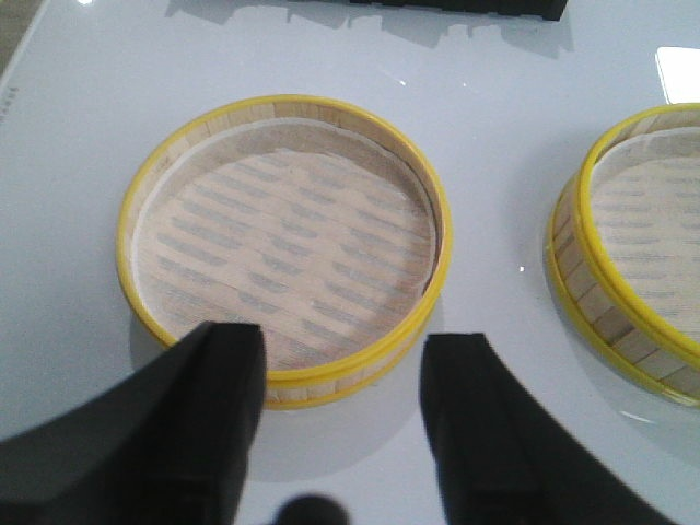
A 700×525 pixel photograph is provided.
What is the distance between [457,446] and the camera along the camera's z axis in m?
0.083

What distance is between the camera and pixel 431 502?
332 mm

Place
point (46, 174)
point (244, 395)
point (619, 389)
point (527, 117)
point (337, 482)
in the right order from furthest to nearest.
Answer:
point (527, 117) → point (46, 174) → point (619, 389) → point (337, 482) → point (244, 395)

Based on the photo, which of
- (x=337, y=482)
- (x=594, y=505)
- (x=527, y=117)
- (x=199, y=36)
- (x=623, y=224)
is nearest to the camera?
(x=594, y=505)

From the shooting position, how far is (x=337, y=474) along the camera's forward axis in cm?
33.9

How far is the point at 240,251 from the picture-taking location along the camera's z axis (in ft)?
1.269

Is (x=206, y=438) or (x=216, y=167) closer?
(x=206, y=438)

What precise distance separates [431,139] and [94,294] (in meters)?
0.299

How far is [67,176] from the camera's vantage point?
442 mm

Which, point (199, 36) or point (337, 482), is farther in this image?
point (199, 36)

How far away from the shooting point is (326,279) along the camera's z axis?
0.376 metres

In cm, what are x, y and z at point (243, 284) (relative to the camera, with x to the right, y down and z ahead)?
(-7.5, 3.2, 37.5)

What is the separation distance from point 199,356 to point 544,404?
31.8cm

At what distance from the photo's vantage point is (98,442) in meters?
0.072

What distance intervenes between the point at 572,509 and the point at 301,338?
0.294 m

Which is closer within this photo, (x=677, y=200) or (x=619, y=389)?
(x=619, y=389)

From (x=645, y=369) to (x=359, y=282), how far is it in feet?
0.646

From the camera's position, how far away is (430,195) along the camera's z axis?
38.0 centimetres

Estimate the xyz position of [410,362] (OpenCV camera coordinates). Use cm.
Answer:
(4.2, 8.7, 37.5)

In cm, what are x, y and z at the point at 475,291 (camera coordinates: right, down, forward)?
(9.4, 4.0, 40.4)

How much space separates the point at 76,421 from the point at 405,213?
335mm

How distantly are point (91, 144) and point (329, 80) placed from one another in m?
0.217

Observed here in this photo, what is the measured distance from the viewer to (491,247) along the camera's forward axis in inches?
16.63
